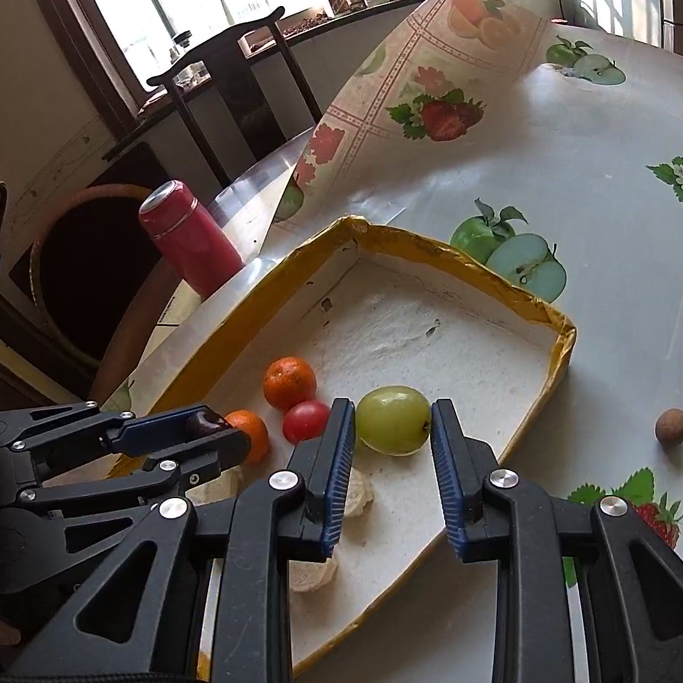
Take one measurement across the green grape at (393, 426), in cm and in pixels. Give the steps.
Physical span ~ 2.4 cm
Edges: (393, 385), (393, 456)
Apparent span = 456 - 385 = 71 px
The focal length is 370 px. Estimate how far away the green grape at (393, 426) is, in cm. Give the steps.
Depth = focal length * physical span / apparent span = 370 * 2.4 / 71 = 12.5 cm
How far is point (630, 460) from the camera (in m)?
0.163
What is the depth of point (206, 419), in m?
0.156
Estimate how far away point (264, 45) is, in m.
0.940
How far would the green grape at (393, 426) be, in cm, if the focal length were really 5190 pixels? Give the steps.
Depth = focal length * physical span / apparent span = 5190 * 2.4 / 71 = 175.4 cm
